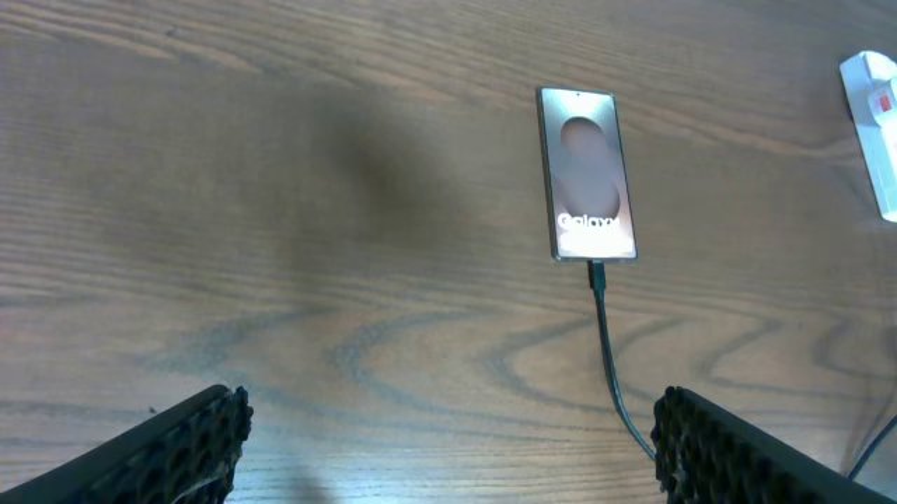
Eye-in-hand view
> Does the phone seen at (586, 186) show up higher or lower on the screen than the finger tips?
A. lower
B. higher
B
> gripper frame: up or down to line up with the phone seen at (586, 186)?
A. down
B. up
A
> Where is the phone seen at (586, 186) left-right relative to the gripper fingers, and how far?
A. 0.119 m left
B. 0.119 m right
B
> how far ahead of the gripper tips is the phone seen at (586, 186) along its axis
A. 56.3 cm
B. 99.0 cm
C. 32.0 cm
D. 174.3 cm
C
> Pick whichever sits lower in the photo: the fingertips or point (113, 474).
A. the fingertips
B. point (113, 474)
B
